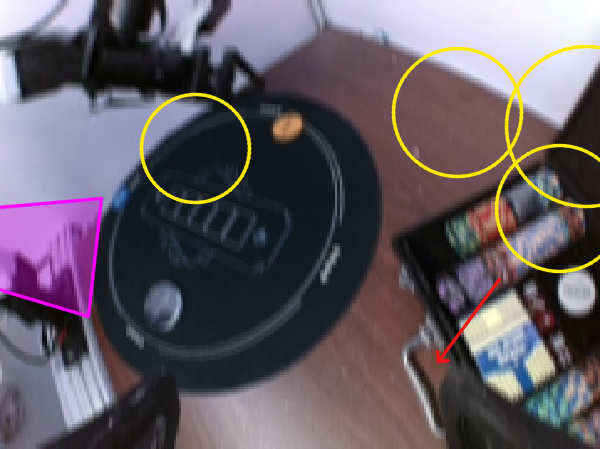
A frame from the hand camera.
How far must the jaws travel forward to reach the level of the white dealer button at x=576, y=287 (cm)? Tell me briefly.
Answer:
12.7 cm more.
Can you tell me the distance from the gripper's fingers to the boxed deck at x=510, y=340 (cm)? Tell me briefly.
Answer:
Looks like 23.0 cm.
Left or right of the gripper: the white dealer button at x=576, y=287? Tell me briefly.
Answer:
From what I can see, right.
